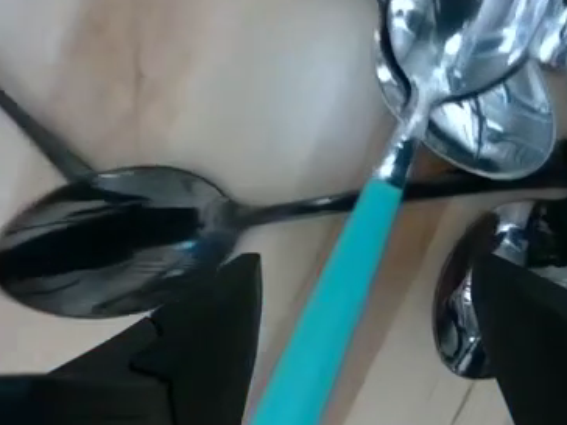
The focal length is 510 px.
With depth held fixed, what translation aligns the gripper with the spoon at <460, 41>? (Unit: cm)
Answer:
right by 2.6, up by 4.7
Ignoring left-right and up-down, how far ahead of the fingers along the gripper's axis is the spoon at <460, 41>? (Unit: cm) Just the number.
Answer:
4.2
